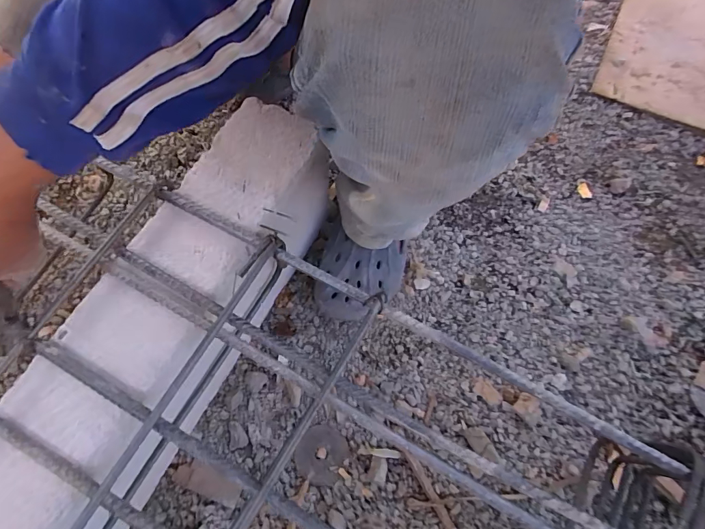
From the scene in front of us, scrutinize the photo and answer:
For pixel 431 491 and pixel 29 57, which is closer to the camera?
pixel 29 57

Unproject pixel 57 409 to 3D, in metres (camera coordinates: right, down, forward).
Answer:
(-0.234, 0.115, 0.313)

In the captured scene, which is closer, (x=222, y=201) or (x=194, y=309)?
(x=194, y=309)

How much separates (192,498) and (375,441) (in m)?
0.226

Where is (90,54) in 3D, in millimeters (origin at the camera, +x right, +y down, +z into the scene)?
(-147, -118, 222)

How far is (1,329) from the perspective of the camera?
0.289 metres

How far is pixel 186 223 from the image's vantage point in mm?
377

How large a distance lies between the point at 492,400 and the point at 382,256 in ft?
0.748

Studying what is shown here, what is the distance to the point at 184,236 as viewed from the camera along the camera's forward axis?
1.219 feet

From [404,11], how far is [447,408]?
46.7cm

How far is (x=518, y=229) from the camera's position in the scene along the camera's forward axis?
610 mm

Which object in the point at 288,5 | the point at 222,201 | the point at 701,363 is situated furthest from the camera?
the point at 701,363

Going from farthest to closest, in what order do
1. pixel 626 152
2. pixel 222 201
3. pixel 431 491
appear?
pixel 626 152 > pixel 431 491 > pixel 222 201

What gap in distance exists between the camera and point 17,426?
305 millimetres

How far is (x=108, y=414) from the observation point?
12.36 inches

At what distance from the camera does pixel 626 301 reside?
1.868 feet

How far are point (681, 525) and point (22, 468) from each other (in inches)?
26.23

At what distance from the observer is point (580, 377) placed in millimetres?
538

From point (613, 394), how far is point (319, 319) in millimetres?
391

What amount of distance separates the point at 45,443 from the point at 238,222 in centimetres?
23.0

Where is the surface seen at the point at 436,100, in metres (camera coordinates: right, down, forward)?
(0.032, -0.064, 0.161)

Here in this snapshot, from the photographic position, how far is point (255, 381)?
516 mm

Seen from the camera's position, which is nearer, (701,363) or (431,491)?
(431,491)
